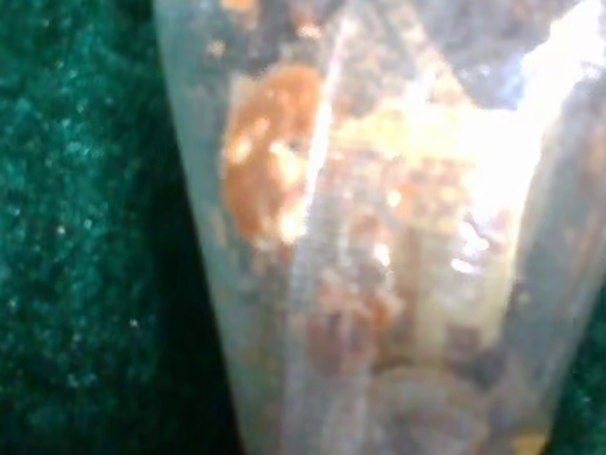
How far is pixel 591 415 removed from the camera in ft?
0.434

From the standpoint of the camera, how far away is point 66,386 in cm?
13.1

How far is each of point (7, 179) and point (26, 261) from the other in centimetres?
1.0

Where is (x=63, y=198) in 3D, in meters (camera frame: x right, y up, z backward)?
(-0.029, 0.003, -0.127)

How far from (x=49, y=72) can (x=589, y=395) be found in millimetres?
76

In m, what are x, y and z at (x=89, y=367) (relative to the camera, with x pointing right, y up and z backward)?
(-0.026, -0.017, -0.130)

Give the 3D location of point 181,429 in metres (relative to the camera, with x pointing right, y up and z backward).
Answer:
(-0.015, -0.025, -0.132)

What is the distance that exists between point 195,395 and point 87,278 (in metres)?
0.019

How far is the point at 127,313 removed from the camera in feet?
0.425

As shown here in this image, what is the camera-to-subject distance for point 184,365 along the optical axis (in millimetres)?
131

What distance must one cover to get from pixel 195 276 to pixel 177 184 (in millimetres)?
11

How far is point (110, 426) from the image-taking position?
5.18 inches

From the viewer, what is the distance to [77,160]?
126 millimetres

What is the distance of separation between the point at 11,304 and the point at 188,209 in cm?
2.4

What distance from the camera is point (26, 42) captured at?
12.4 cm

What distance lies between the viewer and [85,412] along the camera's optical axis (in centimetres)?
13.1

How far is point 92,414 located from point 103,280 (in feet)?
0.055

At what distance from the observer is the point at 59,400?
0.131m
